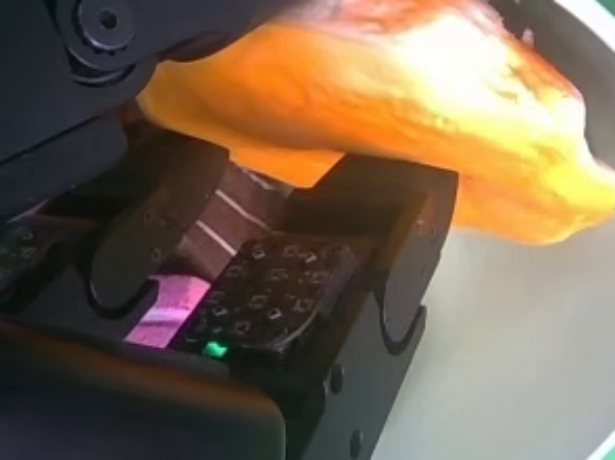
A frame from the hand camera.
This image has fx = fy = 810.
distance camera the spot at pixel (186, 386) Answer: About 3.0 inches.
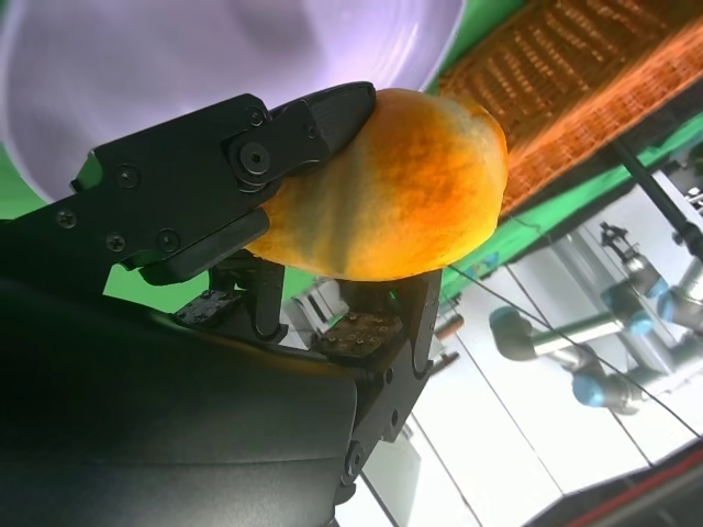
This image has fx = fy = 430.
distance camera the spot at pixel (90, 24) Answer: About 5.4 inches.
